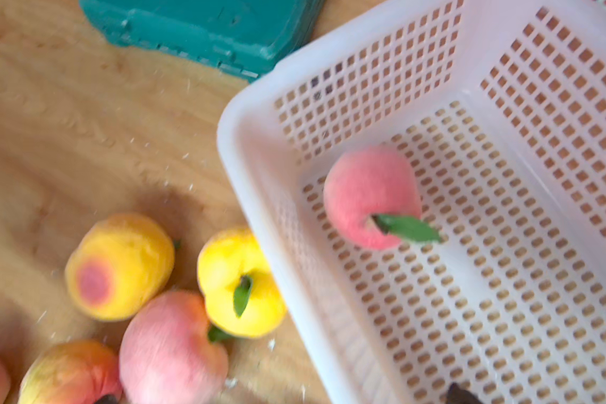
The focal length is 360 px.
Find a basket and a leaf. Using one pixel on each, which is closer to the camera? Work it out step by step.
Basket: pixel (605, 298), depth ≈ 27.6 cm
Leaf: pixel (406, 227), depth ≈ 24.6 cm
Comparison: 24.6 < 27.6
Closer to the camera: leaf
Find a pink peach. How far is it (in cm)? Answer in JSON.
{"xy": [173, 369], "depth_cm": 23.9}
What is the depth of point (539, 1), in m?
0.255
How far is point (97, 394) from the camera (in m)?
0.266
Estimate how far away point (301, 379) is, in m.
0.295
